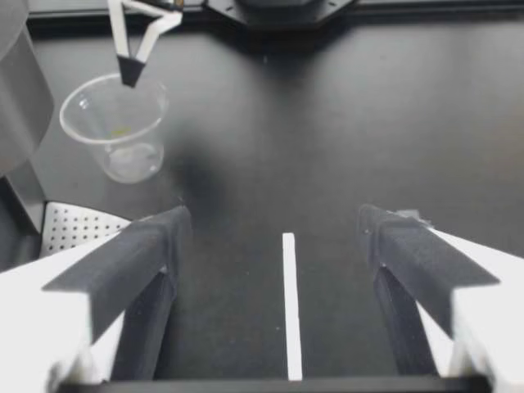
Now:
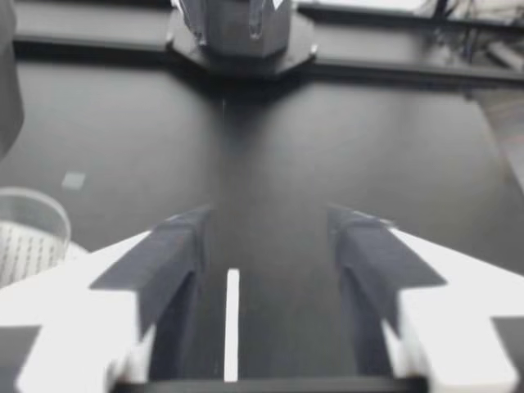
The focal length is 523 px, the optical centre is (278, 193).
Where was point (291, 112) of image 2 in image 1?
[336, 61]
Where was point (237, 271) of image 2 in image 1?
[291, 234]
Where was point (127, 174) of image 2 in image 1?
[173, 144]
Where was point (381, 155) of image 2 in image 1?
[435, 98]
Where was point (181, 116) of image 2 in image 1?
[223, 78]
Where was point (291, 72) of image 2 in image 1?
[334, 17]
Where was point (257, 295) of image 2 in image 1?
[312, 258]
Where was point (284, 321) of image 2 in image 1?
[341, 283]
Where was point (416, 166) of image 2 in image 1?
[475, 107]
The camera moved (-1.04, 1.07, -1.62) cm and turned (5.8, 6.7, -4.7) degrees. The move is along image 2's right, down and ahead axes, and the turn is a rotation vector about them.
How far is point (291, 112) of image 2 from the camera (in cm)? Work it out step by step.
Same point in image 1: (336, 61)
Lens distortion: small
Without the rotation = (336, 61) rotated by (-5.8, -6.7, 4.7) degrees = (282, 119)
Parallax in x = 282 - 291 = -9 px, too small to triangulate
Depth by eye: about 61.6 cm
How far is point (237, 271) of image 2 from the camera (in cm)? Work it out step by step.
Same point in image 1: (291, 234)
Lens distortion: small
Without the rotation = (291, 234) rotated by (-5.8, -6.7, 4.7) degrees = (224, 287)
Parallax in y = 287 - 271 = 16 px
Pixels from centre = 287 - 193 = 94 px
Depth = (focal length * move down - pixels from centre * move ahead) / parallax = (523 * 1.07 - 94 * (-1.62)) / 16 = (559.61 - (-152.28)) / 16 = 711.89 / 16 = 44.5 cm
